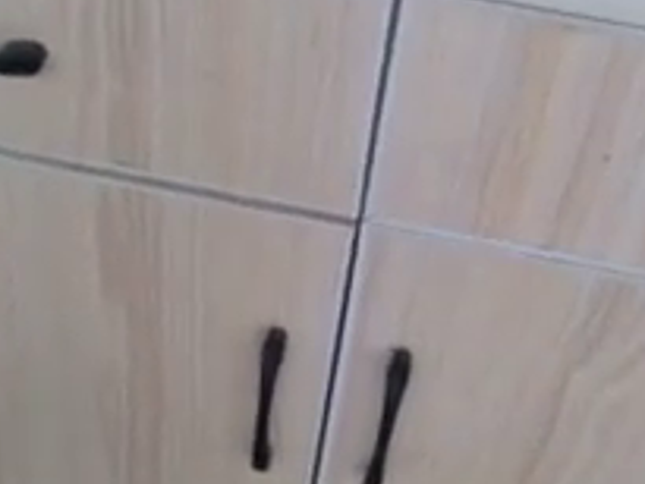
In this image, the depth of the surface at x=580, y=64 is roughly 18.0 in.
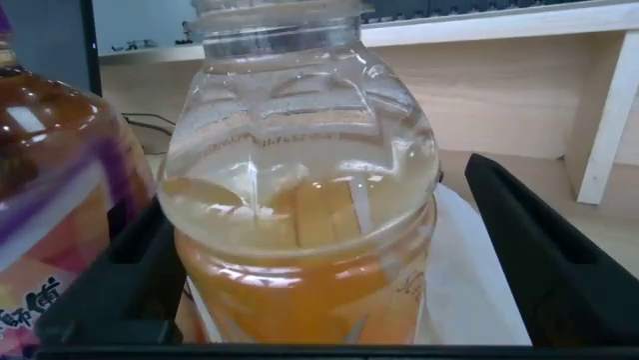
In this image, the depth of the surface at x=555, y=165 is roughly 14.6 in.
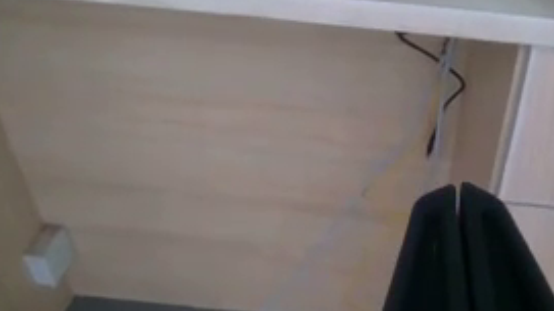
In this image, the depth of the surface at x=80, y=273 is roughly 55.0 in.
